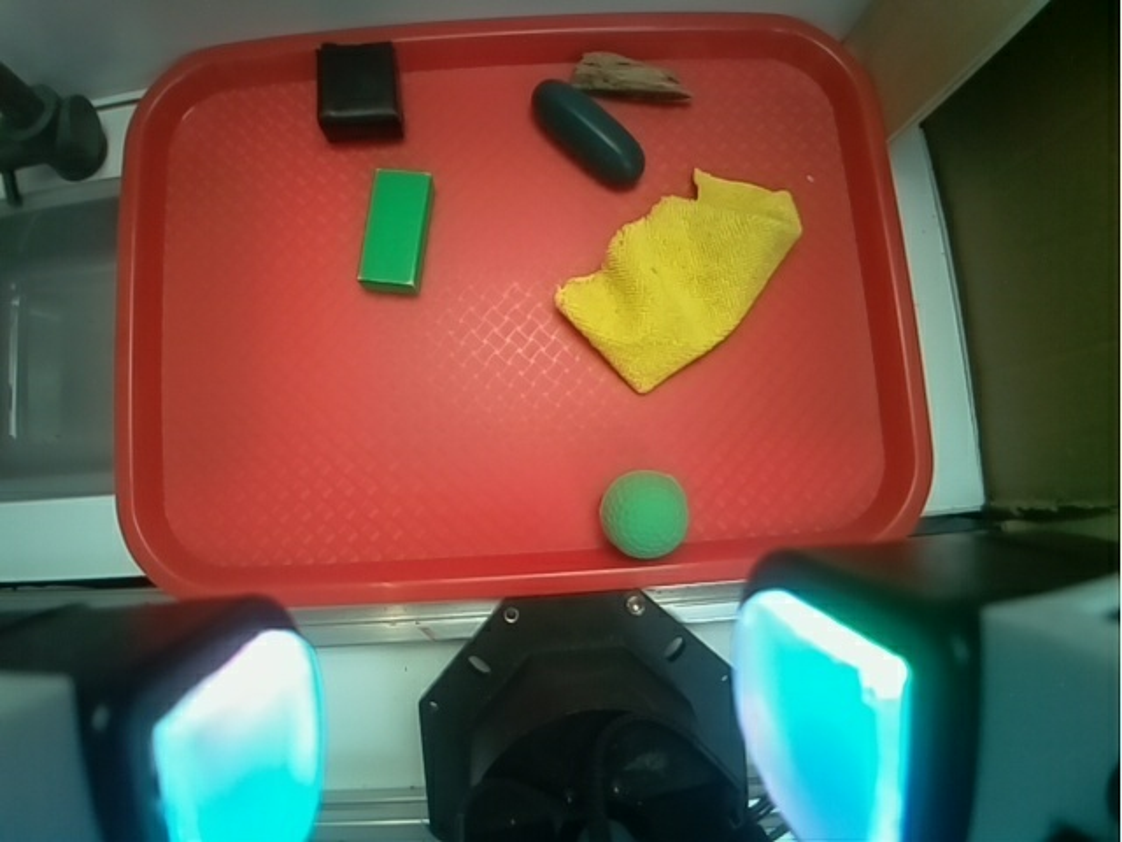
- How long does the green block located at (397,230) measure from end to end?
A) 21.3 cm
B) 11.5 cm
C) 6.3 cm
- C) 6.3 cm
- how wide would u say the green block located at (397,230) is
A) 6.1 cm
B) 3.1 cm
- B) 3.1 cm
